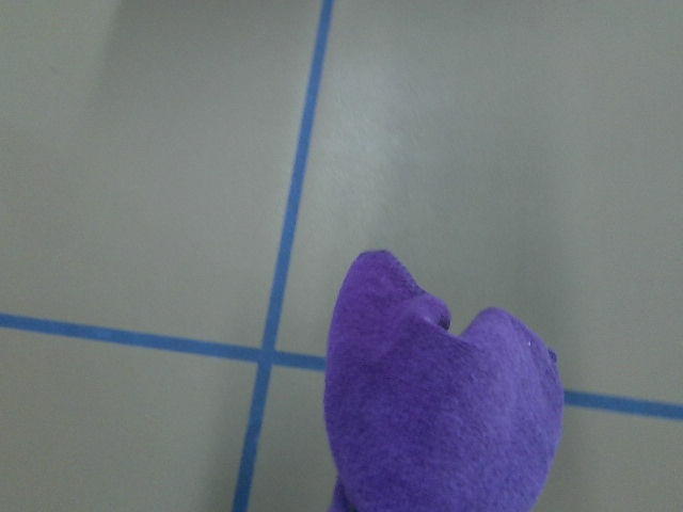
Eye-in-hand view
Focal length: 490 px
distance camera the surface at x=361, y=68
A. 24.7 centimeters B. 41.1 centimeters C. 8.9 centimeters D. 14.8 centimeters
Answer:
B. 41.1 centimeters
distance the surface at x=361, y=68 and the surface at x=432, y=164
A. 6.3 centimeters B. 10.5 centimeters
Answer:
B. 10.5 centimeters
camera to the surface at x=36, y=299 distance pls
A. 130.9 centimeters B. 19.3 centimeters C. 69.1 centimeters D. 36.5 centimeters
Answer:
D. 36.5 centimeters
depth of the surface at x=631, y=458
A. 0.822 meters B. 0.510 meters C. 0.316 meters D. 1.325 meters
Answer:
C. 0.316 meters
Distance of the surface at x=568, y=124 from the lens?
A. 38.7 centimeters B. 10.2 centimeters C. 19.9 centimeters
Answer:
A. 38.7 centimeters
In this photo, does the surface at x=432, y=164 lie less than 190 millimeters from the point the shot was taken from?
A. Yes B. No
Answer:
B. No
